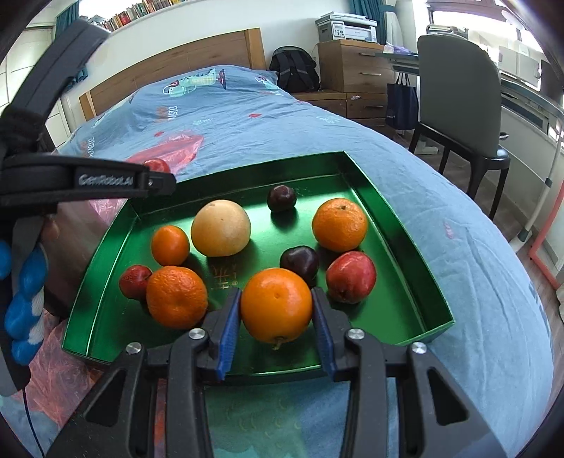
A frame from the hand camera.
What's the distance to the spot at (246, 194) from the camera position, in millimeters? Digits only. 255
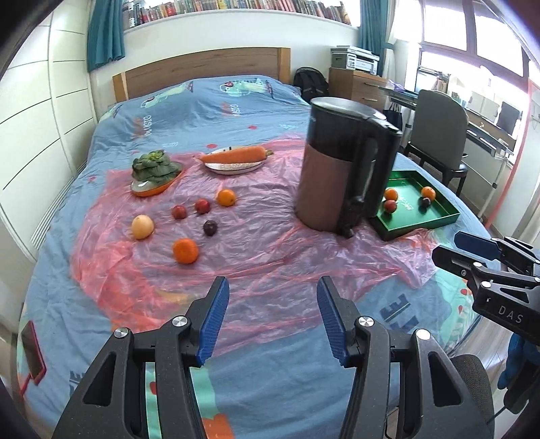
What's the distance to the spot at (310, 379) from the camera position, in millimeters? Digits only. 206
